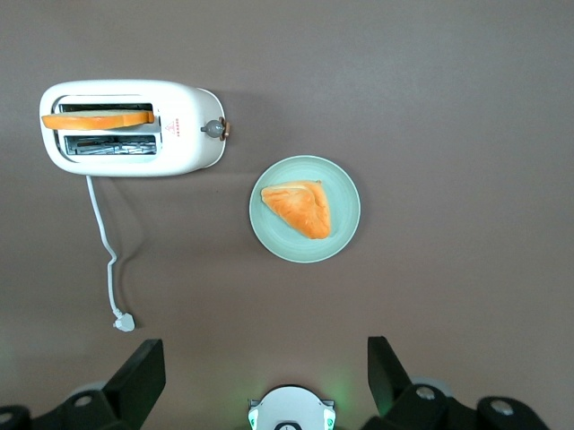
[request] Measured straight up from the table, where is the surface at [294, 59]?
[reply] roughly 0.0 inches
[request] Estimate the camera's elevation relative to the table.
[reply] roughly 24.7 inches
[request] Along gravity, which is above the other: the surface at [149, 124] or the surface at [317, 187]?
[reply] the surface at [149, 124]
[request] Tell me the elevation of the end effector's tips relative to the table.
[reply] roughly 19.3 inches
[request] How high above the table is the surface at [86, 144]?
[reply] roughly 5.8 inches
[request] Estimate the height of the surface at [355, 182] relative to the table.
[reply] roughly 0.0 inches
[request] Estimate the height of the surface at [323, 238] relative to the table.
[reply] roughly 0.9 inches
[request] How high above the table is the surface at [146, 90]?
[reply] roughly 6.3 inches
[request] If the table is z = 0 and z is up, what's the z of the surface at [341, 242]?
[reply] roughly 0.6 inches
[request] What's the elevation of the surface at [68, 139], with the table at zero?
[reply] roughly 6.1 inches
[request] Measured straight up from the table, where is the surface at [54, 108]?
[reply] roughly 6.2 inches
